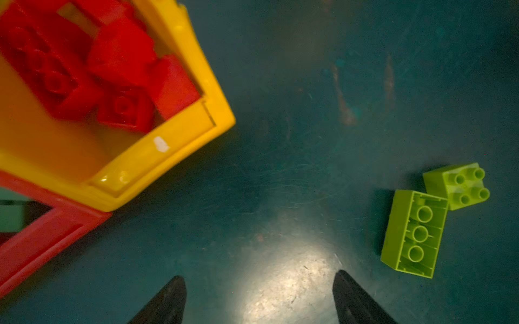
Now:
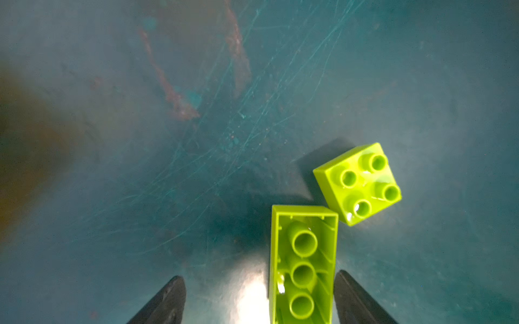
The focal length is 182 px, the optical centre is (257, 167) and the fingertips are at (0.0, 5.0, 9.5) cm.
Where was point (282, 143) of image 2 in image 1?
[405, 152]
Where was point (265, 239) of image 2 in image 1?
[383, 212]
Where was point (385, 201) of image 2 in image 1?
[479, 198]
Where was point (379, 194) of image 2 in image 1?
[477, 193]
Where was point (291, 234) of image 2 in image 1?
[415, 207]
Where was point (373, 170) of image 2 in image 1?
[475, 178]
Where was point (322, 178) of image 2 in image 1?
[434, 178]
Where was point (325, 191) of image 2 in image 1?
[435, 186]
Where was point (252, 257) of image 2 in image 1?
[372, 222]
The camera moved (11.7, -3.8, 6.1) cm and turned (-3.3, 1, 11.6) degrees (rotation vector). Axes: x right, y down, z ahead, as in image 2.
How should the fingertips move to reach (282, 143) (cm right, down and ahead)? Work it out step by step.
Same point in image 1: (405, 152)
Lens distortion: small
Without the rotation = (405, 152) rotated by (3.3, -1, -11.6) degrees = (394, 113)
Shift in x = 394 - 282 = 112 px
Pixels from centre = 394 - 257 = 137 px
Depth = (focal length * move right - pixels from centre * move ahead) / shift = (182 * 11.7 - 137 * 6.1) / 112 = (2129.4 - 835.7) / 112 = 1293.7 / 112 = 11.6 cm
Right of the camera = (x - centre x) * depth / focal length = (282 - 257) * 11.6 / 182 = 1.6 cm
Down from the camera = (y - centre y) * depth / focal length = (143 - 167) * 11.6 / 182 = -1.5 cm
From the fingertips = (right, down, depth) - fingertips = (1.6, -1.5, 11.6) - (0.0, 5.0, 9.5) = (1.6, -6.5, 2.1) cm
Between the fingers? no
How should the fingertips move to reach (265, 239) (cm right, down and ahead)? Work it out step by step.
Same point in image 1: (383, 212)
Lens distortion: small
Without the rotation = (383, 212) rotated by (3.3, -1, -11.6) degrees = (383, 175)
Shift in x = 383 - 265 = 118 px
Pixels from centre = 383 - 257 = 126 px
Depth = (focal length * move right - pixels from centre * move ahead) / shift = (182 * 11.7 - 126 * 6.1) / 118 = (2129.4 - 768.6) / 118 = 1360.8 / 118 = 11.5 cm
Right of the camera: about 0.5 cm
Down from the camera: about 4.3 cm
From the fingertips = (right, down, depth) - fingertips = (0.5, 4.3, 11.5) - (0.0, 5.0, 9.5) = (0.5, -0.7, 2.0) cm
Between the fingers? no
